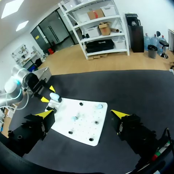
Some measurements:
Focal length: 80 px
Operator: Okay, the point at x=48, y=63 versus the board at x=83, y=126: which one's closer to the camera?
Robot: the board at x=83, y=126
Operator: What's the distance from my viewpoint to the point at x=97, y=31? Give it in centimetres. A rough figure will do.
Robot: ~133 centimetres
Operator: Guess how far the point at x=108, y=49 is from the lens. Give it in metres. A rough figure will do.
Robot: ~1.69 metres
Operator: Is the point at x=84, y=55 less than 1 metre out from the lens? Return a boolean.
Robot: false
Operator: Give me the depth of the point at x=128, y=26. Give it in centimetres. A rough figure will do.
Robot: ~121 centimetres
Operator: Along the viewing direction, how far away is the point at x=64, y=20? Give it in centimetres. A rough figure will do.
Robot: ~240 centimetres
